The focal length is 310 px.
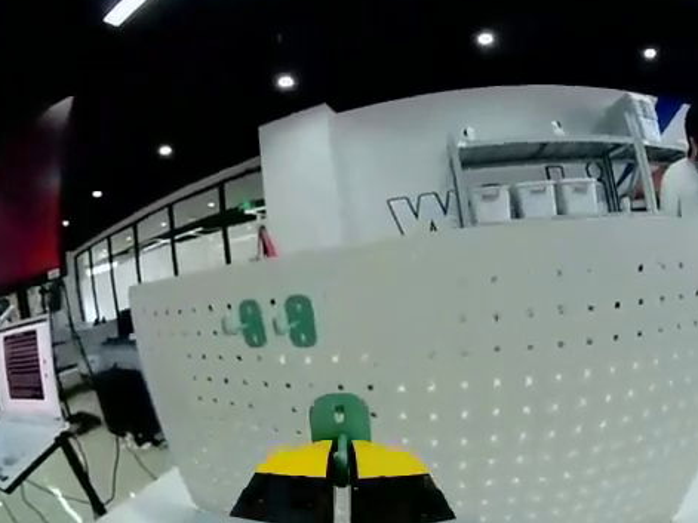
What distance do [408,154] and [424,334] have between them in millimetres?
2617

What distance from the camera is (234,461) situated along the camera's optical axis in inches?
11.64

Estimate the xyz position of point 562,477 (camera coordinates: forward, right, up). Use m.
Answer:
(0.180, 0.195, -0.185)

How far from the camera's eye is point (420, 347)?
0.732 ft

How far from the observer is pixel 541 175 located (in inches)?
87.68

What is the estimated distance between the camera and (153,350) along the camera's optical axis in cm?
33.0

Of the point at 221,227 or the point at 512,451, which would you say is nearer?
the point at 512,451

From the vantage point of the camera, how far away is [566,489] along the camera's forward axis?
0.583 feet

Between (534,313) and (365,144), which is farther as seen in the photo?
(365,144)

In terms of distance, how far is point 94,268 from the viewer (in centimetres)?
458.5

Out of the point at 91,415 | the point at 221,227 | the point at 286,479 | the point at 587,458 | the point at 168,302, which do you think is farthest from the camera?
the point at 221,227

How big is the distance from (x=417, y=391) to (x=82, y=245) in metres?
7.06

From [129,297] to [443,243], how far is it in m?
0.39

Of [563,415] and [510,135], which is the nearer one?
[563,415]

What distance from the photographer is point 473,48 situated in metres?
2.15

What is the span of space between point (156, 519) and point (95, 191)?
504.7cm

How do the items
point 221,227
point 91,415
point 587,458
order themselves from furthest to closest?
point 221,227
point 91,415
point 587,458

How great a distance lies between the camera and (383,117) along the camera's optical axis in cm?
265.5

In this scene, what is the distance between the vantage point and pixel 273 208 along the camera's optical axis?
108.21 inches

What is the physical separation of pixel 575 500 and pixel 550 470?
0.06 metres

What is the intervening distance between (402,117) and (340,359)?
277.3cm

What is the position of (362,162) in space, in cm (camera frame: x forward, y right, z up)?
(273.5, 12.1, 90.0)

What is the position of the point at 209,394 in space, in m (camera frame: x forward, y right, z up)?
(0.299, -0.155, -0.144)
